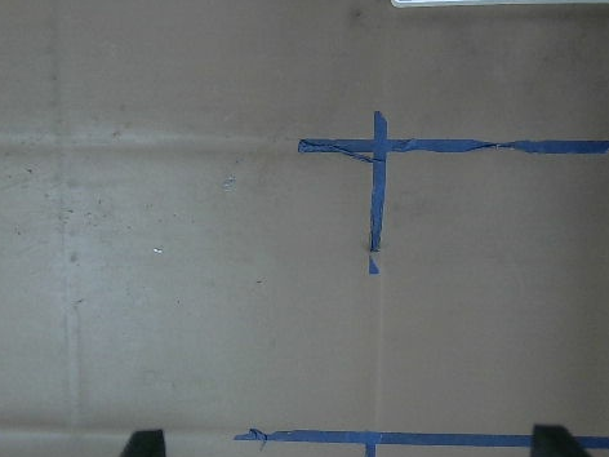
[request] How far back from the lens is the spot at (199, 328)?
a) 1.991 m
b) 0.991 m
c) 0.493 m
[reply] c)
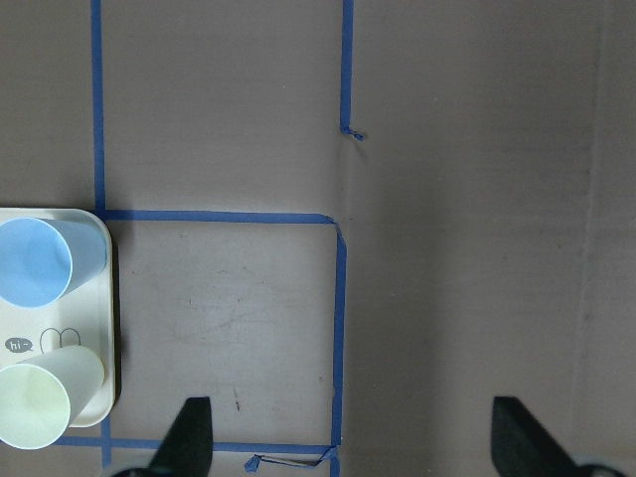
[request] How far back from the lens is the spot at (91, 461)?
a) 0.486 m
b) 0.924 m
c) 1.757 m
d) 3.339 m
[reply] a)
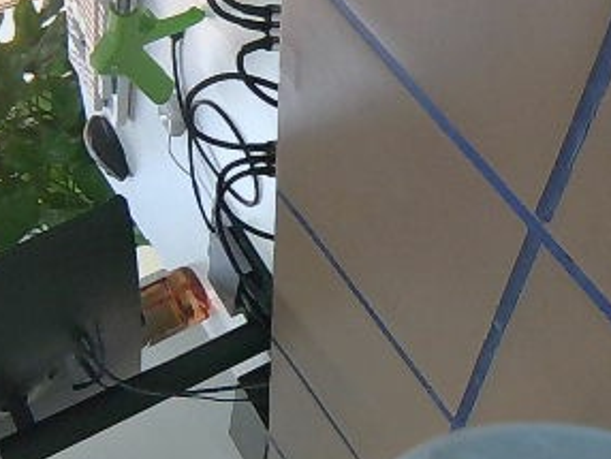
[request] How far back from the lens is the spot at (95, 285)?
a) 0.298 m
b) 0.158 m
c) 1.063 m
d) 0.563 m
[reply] c)
